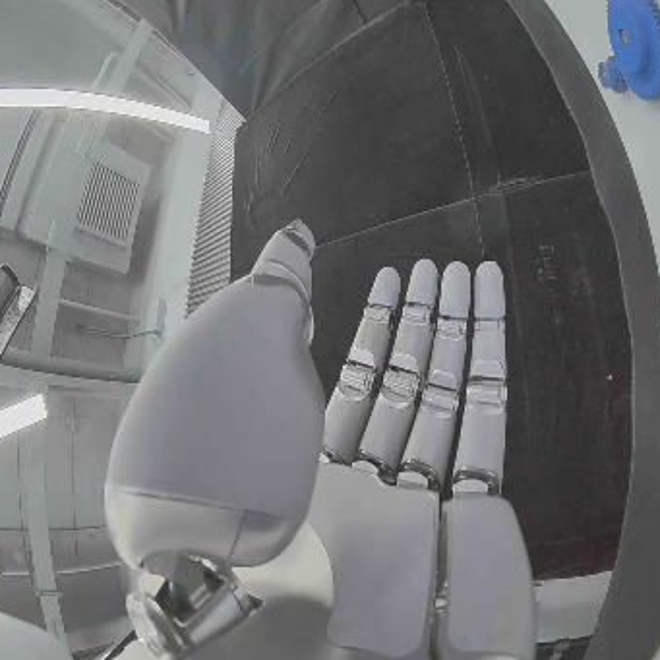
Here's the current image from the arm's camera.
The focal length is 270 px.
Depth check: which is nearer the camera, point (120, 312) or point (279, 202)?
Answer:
point (279, 202)
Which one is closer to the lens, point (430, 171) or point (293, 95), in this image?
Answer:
point (430, 171)
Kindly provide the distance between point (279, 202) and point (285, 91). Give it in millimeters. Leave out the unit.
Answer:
568
